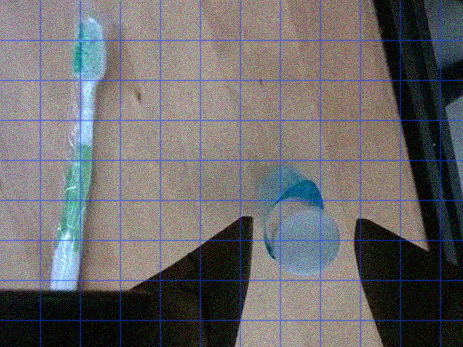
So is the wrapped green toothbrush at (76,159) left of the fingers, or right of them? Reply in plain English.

That's left.

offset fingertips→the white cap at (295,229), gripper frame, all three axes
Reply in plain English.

About 0.3 centimetres left, 0.5 centimetres up and 0.8 centimetres back.

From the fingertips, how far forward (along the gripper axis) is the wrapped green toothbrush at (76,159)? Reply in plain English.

6.8 centimetres or so.

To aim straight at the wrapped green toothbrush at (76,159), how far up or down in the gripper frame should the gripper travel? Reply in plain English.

I'd say 0.5 centimetres up.

